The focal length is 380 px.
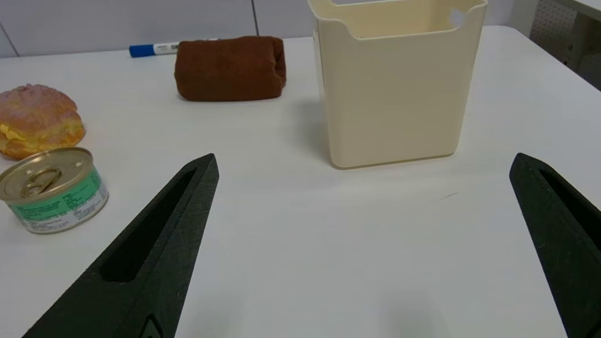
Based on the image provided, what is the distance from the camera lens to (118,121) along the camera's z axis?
440mm

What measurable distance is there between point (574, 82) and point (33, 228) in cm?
54.1

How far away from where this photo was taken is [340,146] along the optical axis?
0.306 metres

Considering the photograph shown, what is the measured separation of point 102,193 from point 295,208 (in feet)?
0.512

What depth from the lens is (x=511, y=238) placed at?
0.240 metres

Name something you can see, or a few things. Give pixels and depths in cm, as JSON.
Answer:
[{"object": "white box", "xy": [396, 74], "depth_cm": 26.8}, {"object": "dark brown folded towel roll", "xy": [231, 68], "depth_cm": 42.9}]

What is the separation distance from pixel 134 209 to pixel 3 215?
11.0 cm

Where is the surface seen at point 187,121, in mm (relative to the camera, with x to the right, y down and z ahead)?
(-121, -51, 423)

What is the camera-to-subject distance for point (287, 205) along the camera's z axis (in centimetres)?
29.3

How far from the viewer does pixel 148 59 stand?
596 millimetres

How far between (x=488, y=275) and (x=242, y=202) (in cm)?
18.3

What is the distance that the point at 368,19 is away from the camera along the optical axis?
33.5cm

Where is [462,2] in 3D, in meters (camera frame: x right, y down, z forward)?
(0.125, -0.129, 0.288)

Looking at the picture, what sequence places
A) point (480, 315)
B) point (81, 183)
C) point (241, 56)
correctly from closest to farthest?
point (480, 315)
point (81, 183)
point (241, 56)

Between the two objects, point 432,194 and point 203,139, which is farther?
point 203,139

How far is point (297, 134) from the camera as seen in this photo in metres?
0.378

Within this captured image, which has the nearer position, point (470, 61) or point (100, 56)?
point (470, 61)

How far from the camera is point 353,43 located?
0.252 m
